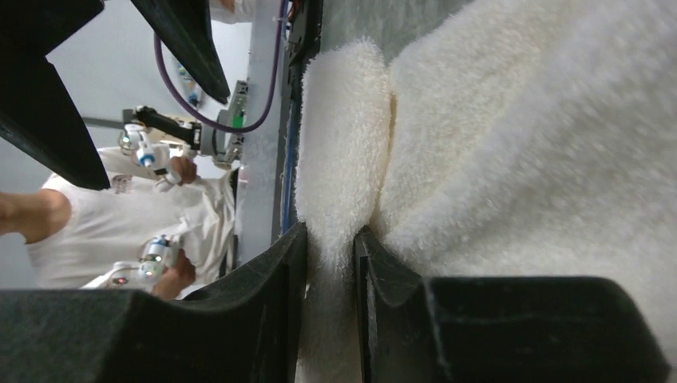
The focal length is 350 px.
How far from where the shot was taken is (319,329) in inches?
4.93

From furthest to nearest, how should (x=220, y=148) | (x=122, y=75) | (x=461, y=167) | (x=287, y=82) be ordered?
(x=122, y=75)
(x=220, y=148)
(x=287, y=82)
(x=461, y=167)

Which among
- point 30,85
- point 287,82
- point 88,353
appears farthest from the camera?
point 287,82

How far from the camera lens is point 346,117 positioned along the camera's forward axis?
13.8 cm

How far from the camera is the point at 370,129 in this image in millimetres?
134

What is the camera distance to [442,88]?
117 mm

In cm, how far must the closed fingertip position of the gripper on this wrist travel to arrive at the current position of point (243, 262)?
51.4

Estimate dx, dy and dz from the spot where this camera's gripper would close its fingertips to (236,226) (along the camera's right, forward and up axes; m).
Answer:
(-0.229, 0.603, -0.060)

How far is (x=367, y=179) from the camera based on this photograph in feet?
0.432

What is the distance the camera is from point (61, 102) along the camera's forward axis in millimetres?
145

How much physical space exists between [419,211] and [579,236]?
0.047 metres

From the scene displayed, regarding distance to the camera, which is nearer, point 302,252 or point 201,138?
point 302,252

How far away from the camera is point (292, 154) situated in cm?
36.0

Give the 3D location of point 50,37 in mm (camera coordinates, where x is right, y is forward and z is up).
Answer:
(-133, 155, 69)

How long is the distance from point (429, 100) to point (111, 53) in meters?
2.608

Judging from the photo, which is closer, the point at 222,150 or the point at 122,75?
the point at 222,150

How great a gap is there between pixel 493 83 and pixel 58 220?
1.175 meters

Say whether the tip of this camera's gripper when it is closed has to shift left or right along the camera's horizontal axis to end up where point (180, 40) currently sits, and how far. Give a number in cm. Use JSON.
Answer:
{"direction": "left", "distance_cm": 5.1}

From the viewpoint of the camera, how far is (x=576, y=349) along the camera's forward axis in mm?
30

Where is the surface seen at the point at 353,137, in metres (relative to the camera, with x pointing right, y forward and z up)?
(0.003, 0.135, 0.020)

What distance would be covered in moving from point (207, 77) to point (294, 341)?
97 millimetres

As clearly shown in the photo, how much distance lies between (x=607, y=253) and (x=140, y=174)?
46.59 inches

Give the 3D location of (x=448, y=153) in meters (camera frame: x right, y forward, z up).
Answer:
(0.034, 0.116, 0.012)

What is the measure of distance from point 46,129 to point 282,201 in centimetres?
24.9

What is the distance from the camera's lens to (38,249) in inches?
36.44

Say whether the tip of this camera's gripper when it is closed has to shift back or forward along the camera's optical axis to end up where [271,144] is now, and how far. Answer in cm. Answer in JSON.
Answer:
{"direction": "forward", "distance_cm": 30.8}

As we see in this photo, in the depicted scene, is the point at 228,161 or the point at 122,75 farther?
the point at 122,75
